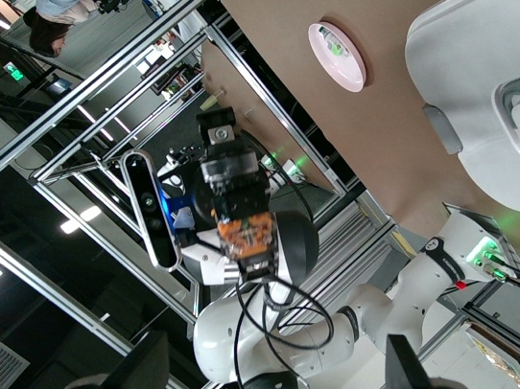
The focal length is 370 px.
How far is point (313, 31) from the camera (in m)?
0.855
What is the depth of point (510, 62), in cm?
27.6
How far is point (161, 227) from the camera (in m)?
0.354
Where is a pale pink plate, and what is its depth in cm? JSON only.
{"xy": [338, 57], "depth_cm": 85.0}
